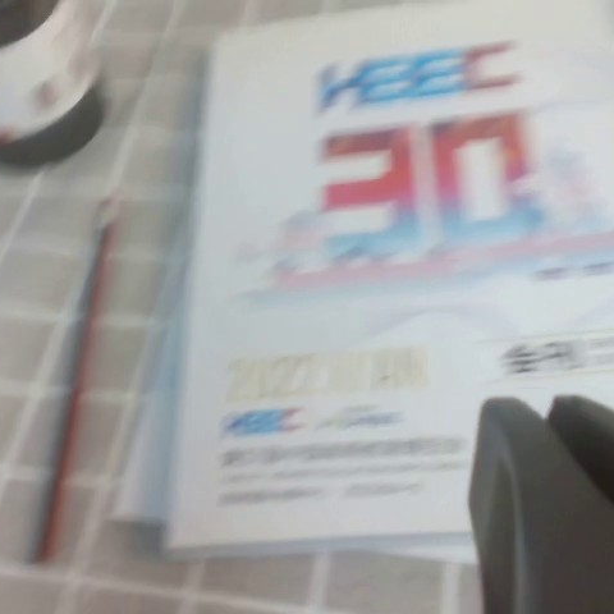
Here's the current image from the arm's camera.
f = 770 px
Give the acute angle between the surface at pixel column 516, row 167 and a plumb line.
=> 89°
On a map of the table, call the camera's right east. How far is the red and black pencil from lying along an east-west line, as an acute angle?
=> 89°
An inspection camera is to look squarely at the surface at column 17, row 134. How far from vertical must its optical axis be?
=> 86°
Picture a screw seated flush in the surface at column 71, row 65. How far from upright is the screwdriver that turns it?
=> 87°
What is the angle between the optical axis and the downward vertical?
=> 33°
